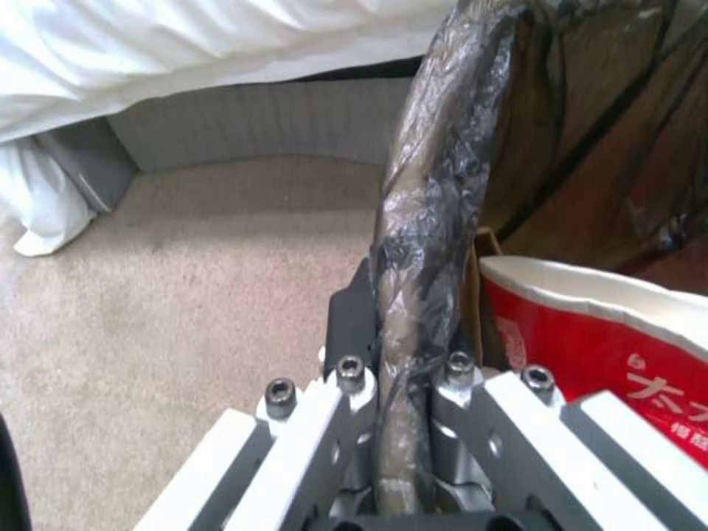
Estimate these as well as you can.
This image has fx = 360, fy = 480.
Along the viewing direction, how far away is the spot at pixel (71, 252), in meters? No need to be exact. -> 0.74
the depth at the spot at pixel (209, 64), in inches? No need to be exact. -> 20
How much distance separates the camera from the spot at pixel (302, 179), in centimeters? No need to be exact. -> 75
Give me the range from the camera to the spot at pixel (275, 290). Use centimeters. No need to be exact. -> 64
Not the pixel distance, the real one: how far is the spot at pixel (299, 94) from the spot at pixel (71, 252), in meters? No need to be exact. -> 0.53
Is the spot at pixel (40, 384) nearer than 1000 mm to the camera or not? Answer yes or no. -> yes
